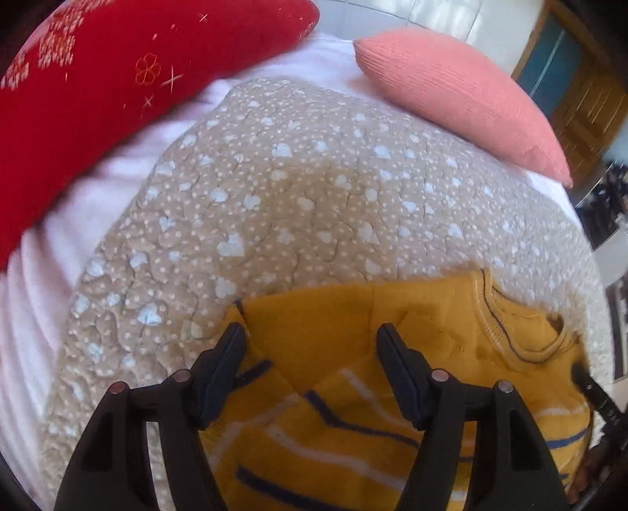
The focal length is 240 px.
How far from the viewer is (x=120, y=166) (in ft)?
0.50

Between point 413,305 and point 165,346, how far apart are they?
0.451 feet

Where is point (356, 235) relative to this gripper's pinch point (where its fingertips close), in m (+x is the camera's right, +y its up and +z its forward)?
(0.029, 0.052, 0.027)

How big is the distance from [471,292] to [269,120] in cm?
21.5

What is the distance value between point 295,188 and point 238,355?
0.377 feet

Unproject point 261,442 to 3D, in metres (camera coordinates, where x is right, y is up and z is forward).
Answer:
(-0.024, -0.082, 0.086)

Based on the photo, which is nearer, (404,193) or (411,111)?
(404,193)

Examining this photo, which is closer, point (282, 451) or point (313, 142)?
point (282, 451)

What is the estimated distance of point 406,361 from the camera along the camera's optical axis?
0.08 m

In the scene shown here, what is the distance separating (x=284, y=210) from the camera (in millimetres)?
153

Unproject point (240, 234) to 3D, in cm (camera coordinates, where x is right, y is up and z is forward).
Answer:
(-4.3, 1.7, 13.8)

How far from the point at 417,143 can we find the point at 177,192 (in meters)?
0.24

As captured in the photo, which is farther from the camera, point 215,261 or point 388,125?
point 388,125

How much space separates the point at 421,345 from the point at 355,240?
0.08m

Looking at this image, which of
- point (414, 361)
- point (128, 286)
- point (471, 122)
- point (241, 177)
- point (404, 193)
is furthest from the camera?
point (471, 122)

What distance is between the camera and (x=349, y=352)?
0.12 m

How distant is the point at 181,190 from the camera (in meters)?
0.14

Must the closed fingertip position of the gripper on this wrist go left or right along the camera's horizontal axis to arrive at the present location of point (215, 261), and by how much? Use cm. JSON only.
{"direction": "left", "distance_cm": 5.4}

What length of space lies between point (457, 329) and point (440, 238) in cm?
7.5

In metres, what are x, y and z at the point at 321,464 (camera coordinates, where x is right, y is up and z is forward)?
(0.004, -0.093, 0.082)

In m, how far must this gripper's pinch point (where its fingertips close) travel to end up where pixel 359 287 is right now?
0.03

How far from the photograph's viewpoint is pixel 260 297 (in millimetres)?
122

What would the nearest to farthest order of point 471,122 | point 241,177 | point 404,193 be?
point 241,177 < point 404,193 < point 471,122

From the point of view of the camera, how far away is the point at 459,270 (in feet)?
0.53

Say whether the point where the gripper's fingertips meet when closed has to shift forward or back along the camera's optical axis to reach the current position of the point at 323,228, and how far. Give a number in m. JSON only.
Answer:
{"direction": "forward", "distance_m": 0.023}

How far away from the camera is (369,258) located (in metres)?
0.15

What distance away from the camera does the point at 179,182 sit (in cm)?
14.3
